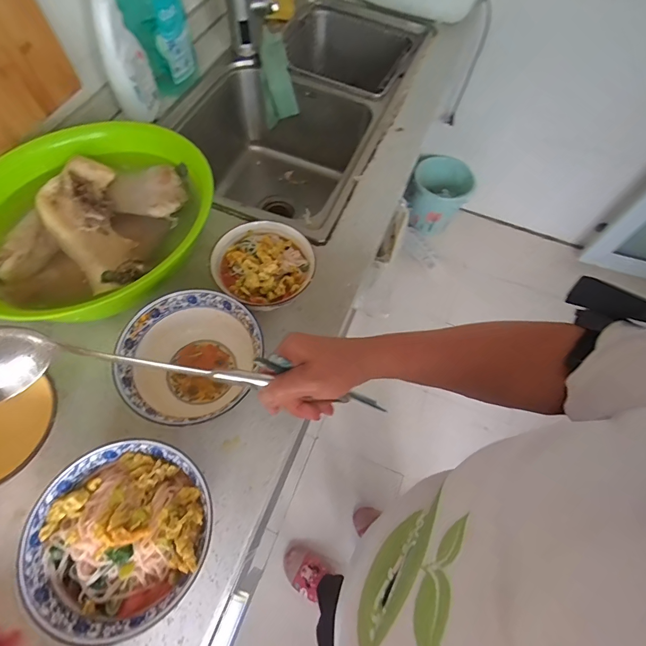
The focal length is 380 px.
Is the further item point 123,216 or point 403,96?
point 403,96

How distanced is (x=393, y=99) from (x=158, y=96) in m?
0.477

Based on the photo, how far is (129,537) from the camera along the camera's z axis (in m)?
0.369

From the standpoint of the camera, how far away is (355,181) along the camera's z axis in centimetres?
70.3

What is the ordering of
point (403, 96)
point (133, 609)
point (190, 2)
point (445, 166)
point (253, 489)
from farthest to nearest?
point (445, 166), point (190, 2), point (403, 96), point (253, 489), point (133, 609)

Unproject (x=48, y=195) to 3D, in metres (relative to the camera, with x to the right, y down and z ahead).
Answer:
(-0.393, -0.182, 0.551)

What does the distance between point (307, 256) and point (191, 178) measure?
0.238 m

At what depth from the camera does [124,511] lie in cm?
38.2

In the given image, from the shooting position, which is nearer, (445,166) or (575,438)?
(575,438)

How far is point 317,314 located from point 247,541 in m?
0.319

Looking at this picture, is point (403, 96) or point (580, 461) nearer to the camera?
point (580, 461)

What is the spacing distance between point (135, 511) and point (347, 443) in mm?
877

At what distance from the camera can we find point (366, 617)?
1.039 feet

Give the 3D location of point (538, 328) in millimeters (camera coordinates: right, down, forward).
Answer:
(206, 5, 368)

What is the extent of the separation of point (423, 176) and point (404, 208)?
2.731 ft

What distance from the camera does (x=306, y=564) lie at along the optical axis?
103.9 cm

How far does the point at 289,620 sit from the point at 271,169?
1.205m

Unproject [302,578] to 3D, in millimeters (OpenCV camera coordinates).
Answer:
(-56, 675, 1019)

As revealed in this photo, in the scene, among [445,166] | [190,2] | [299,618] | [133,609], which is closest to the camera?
[133,609]

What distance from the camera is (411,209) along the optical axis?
61.93 inches

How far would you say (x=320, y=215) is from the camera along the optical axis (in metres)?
0.682

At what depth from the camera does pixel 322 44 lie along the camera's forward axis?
1.020 m

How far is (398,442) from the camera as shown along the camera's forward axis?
117.6cm
